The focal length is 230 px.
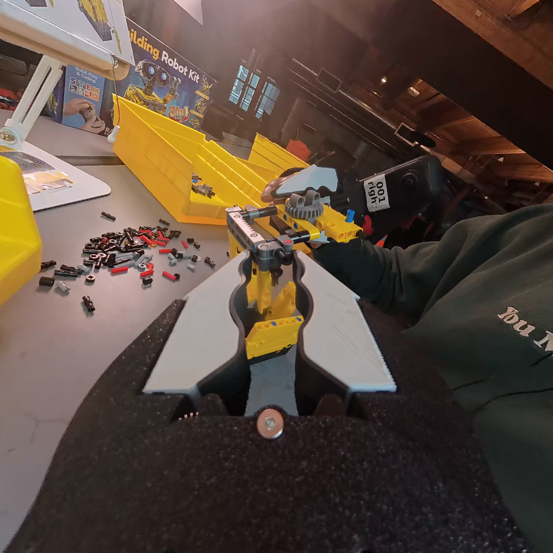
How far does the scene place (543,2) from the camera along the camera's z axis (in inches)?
99.82

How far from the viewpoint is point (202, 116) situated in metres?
0.666

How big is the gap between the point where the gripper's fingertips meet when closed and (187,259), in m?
0.216

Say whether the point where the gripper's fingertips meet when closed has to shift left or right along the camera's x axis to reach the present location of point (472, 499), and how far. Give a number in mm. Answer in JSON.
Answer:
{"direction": "right", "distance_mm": 37}

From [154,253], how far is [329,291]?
27.4 cm

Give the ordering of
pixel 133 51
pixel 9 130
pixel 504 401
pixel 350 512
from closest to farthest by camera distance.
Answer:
pixel 350 512 < pixel 504 401 < pixel 9 130 < pixel 133 51

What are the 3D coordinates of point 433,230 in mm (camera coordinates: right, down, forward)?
(2893, -849, 4288)

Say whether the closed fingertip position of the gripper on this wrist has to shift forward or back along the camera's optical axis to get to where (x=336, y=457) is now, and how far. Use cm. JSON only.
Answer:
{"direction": "back", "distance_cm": 10.6}

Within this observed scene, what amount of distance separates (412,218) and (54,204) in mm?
4565

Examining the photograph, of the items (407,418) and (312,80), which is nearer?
(407,418)

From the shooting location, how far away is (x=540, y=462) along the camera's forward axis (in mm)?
174

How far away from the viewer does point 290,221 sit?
174mm

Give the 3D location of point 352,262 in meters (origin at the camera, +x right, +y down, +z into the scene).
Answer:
(0.131, -0.024, 0.399)

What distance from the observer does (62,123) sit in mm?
471

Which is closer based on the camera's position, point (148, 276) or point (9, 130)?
point (148, 276)

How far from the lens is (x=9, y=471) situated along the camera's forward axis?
116mm

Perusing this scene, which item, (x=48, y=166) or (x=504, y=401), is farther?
(x=48, y=166)

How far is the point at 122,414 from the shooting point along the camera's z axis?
5.7 cm

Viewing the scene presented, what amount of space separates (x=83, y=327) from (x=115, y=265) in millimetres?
85

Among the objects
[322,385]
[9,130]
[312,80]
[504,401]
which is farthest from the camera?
[312,80]

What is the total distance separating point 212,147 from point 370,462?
0.681 m

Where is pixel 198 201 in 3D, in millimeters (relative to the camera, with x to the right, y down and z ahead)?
(-124, -119, 370)

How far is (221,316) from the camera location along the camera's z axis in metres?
0.086

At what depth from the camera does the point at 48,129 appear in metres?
0.428

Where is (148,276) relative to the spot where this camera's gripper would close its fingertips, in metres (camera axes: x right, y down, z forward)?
(-0.146, 0.015, 0.112)

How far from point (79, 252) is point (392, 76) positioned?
5883mm

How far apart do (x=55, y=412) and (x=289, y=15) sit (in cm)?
542.2
